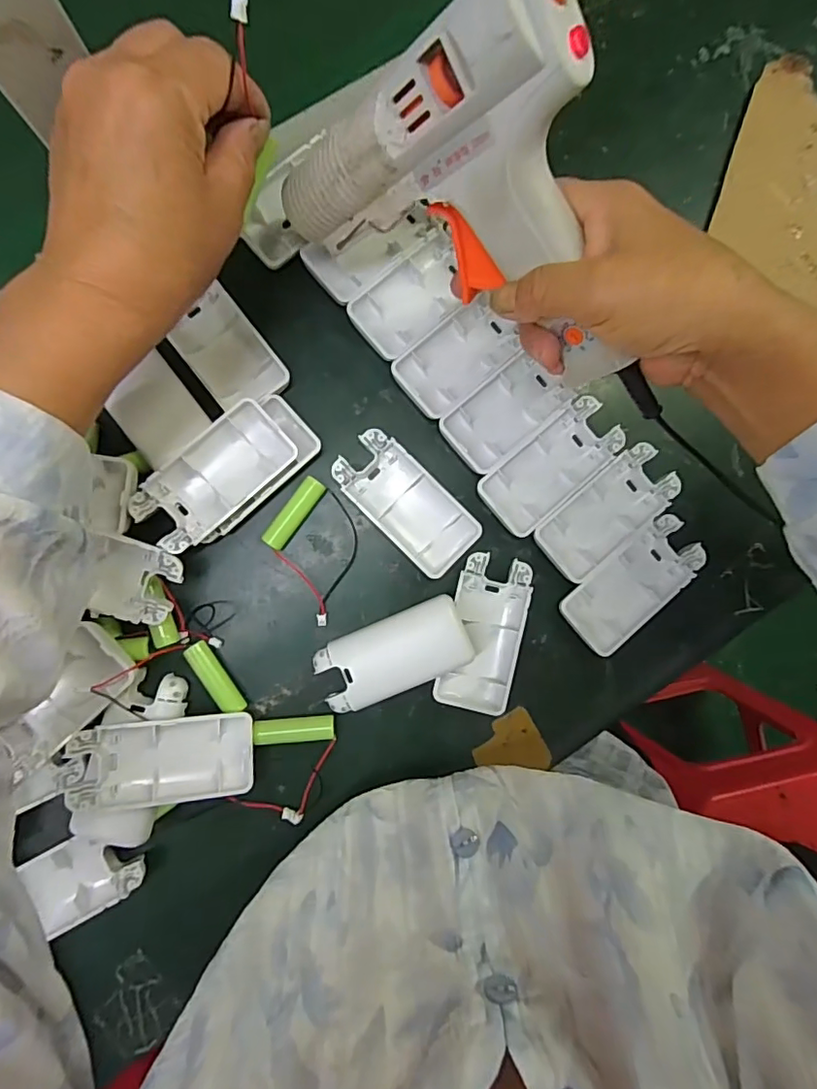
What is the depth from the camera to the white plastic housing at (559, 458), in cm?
34.6
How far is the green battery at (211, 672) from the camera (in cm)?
33.2
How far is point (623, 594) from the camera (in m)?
0.34
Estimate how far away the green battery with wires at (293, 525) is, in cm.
33.8
